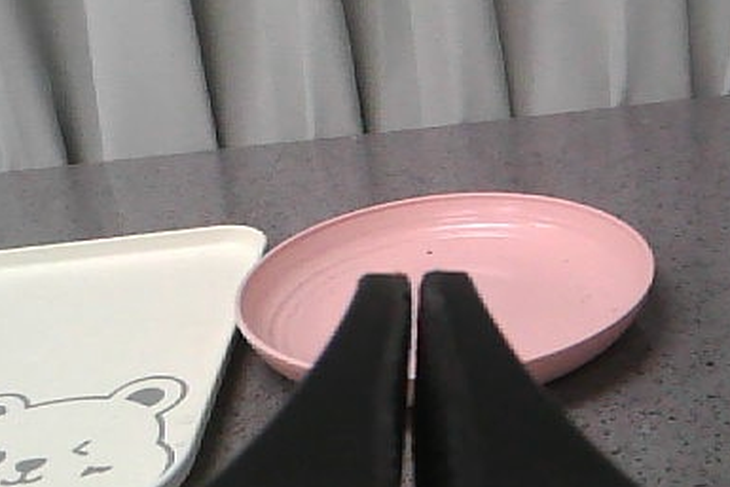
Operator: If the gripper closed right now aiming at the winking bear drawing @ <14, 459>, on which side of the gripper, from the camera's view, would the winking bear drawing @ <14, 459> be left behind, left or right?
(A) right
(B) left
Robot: B
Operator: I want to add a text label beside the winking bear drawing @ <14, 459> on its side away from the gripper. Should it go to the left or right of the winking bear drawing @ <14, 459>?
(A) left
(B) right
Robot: A
